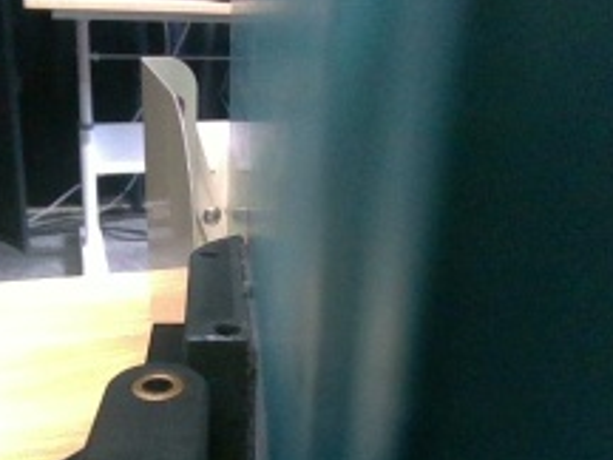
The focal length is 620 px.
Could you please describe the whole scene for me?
A blurry teal surface very close to the camera fills much of the view, fading into darkness on the right. On the left there is a light wooden surface with black parts with holes in front of it, and an upright pale panel behind. Further back are a table with pale legs, some cables on the floor and a dark backdrop.
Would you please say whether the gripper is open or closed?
I can't tell from this photo whether the gripper is open or closed.
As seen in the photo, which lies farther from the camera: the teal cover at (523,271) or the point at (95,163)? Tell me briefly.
The point at (95,163) is more distant.
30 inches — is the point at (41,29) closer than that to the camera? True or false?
False.
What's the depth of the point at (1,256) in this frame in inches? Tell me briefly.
That's 67.8 inches.
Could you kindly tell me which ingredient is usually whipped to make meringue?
Egg whites
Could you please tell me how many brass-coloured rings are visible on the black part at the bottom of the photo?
Just one
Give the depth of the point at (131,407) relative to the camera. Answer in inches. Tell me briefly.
Around 2.8 inches.
